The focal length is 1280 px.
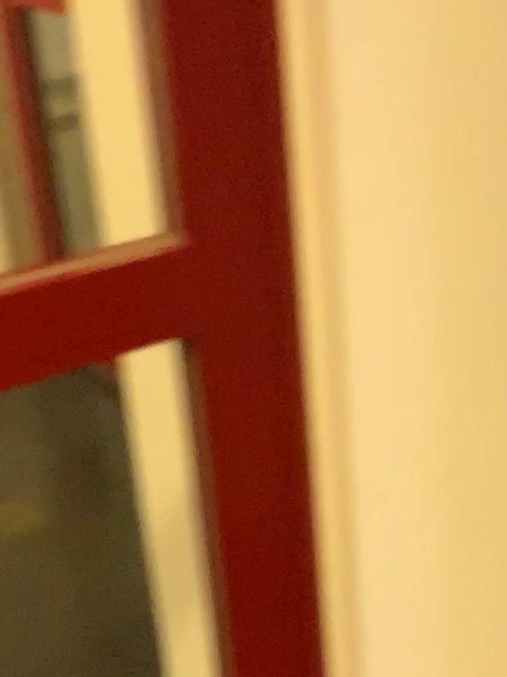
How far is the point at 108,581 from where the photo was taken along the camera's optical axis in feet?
8.95

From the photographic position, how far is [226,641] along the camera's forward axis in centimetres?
146

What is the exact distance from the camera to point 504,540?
1505mm

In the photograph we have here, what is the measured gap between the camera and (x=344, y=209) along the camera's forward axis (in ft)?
4.33

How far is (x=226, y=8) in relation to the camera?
1.24 meters

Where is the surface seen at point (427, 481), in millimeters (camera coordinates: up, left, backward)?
(-170, -207, -1502)

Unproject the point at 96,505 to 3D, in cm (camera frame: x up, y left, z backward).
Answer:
(-40, 38, -307)

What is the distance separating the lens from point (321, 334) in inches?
52.6

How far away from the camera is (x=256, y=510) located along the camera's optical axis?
4.72 ft

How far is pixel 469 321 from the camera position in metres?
1.41

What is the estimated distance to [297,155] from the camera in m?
1.25
